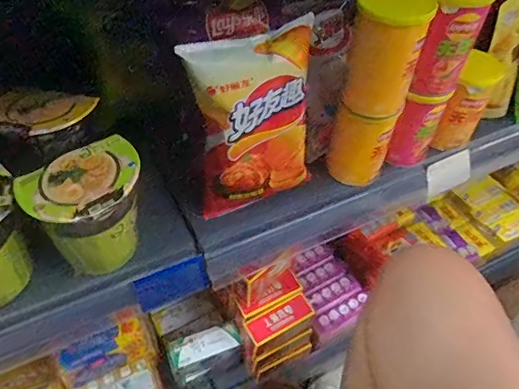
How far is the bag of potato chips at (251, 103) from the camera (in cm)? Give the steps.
Edge pixels: (311, 13), (203, 217)
Physical size ≈ 23.9 cm
Apparent size = √((311 − 203)² + (217 − 13)²) = 231 px
Focal length ≈ 460 px
Depth = focal length × physical size / apparent size = 460 × 23.9 / 231 = 47.6 cm
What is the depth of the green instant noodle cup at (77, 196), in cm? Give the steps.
Edge pixels: (96, 141), (96, 276)
Physical size ≈ 12.9 cm
Apparent size = 276 − 141 = 135 px
Depth = focal length × physical size / apparent size = 460 × 12.9 / 135 = 44.0 cm
